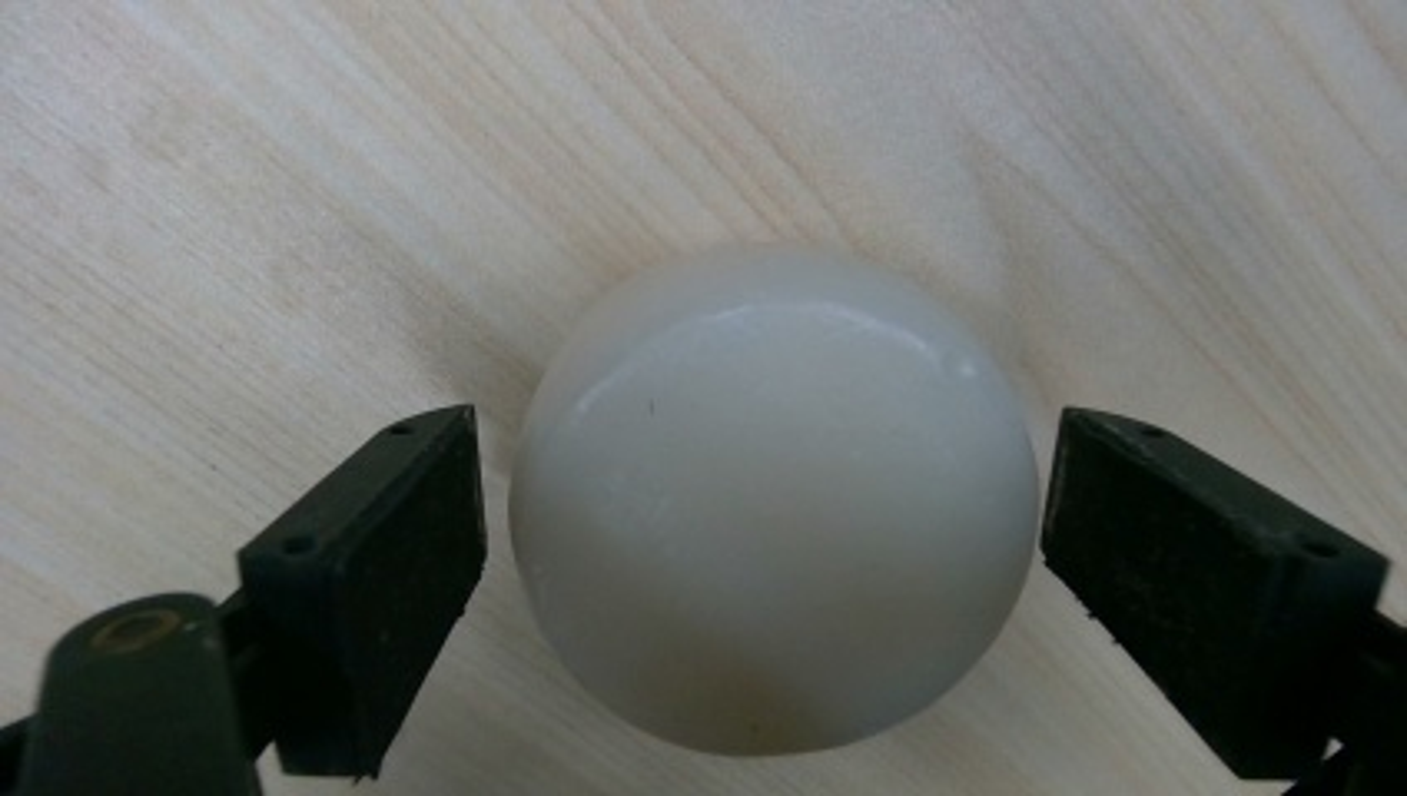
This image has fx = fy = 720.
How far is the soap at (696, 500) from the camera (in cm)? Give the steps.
Physical size ~ 6.0 cm
Edge pixels: (512, 500), (1036, 500)
Size in the image = 1036 - 512 = 524 px
Depth = focal length * physical size / size in the image = 720 * 6.0 / 524 = 8.2 cm
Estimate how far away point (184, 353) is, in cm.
10.8
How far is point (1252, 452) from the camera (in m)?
0.12
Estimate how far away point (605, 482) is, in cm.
7.9
